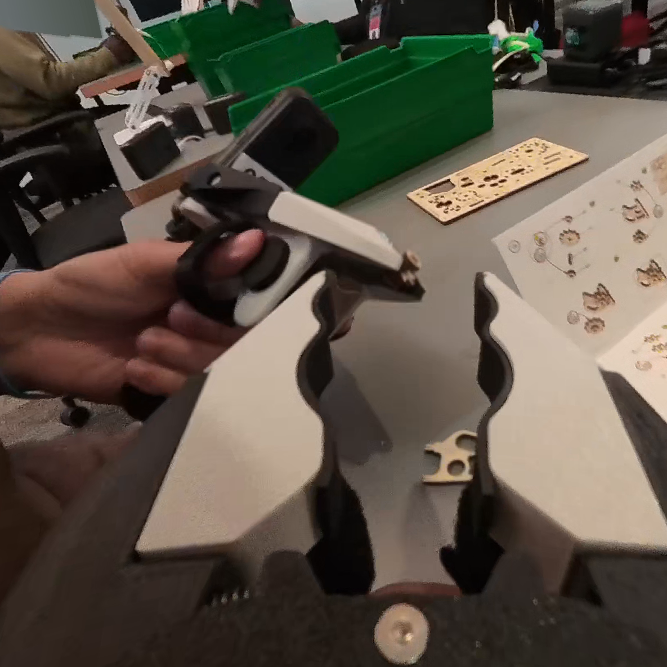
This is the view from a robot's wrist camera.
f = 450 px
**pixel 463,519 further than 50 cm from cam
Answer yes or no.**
no

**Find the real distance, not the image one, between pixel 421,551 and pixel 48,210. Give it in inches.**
approximately 119.5 in

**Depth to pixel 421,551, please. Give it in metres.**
approximately 0.200 m

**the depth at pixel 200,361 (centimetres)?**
approximately 23.5 cm

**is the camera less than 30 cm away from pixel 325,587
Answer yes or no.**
yes

